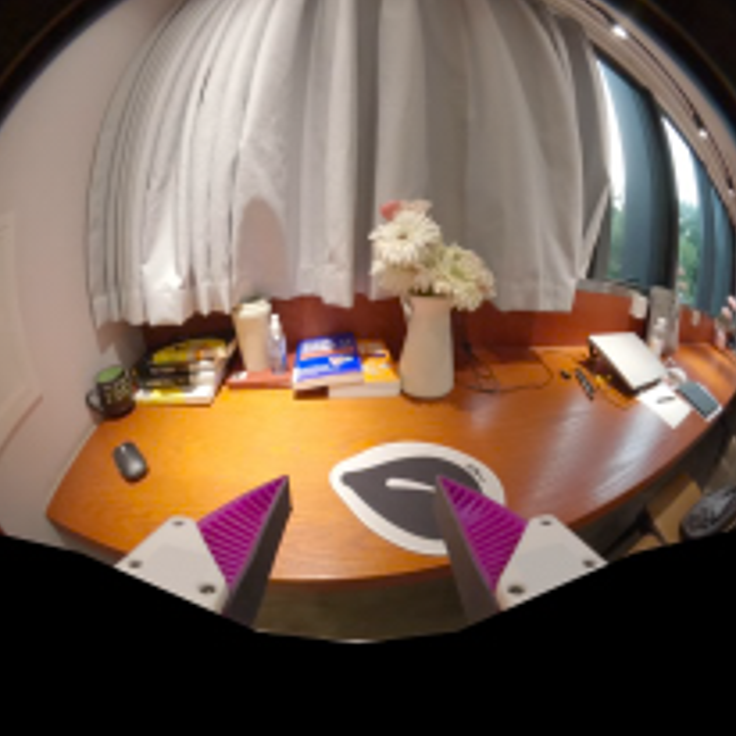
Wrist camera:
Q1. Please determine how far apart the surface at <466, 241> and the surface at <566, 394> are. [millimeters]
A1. Roughly 459mm in a straight line.

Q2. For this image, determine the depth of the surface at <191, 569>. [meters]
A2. Estimated at 0.067m.

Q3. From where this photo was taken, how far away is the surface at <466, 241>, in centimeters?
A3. Somewhere near 71.7cm.

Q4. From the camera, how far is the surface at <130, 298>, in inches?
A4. It's roughly 19.2in from the lens.

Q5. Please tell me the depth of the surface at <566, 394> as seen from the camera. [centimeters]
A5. Estimated at 65.8cm.

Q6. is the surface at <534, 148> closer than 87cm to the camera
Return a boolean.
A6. true

